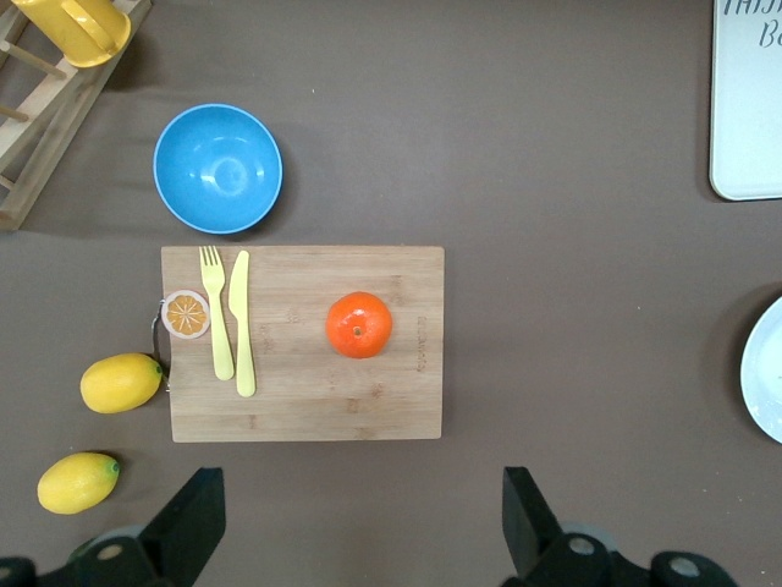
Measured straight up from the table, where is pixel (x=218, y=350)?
Around 1.9 centimetres
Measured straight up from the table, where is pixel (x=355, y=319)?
Around 6.8 centimetres
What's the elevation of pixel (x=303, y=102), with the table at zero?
Around 0.0 centimetres
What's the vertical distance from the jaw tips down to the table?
Around 41.9 centimetres
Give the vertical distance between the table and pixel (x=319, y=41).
Around 0.0 centimetres
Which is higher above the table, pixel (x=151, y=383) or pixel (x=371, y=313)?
Pixel (x=371, y=313)
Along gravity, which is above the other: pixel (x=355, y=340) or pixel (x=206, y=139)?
Pixel (x=355, y=340)
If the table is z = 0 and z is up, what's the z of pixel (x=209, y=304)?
Around 1.7 centimetres
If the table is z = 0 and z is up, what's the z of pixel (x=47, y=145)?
Around 2.2 centimetres
